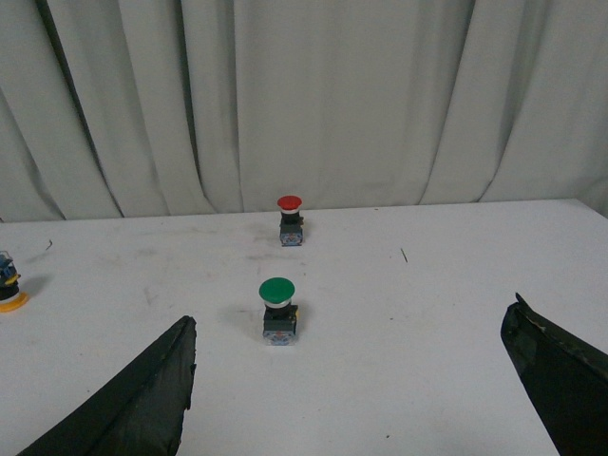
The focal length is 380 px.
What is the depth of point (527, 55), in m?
0.569
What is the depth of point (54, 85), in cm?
56.3
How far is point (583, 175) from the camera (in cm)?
69.1
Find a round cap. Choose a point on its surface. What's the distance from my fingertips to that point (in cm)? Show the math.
Where the fingertips would meet: pixel (334, 317), depth ≈ 10.0 cm
Round cap: pixel (277, 290), depth ≈ 40.1 cm
Forward = object depth - fingertip depth = 40.1 - 10.0 = 30.1 cm
Right of the fingertips ≈ -3.7 cm
Down from the fingertips ≈ 3.9 cm
Straight-line distance = √(forward² + right² + down²) = √(30.1² + (-3.7)² + 3.9²) = 30.6 cm
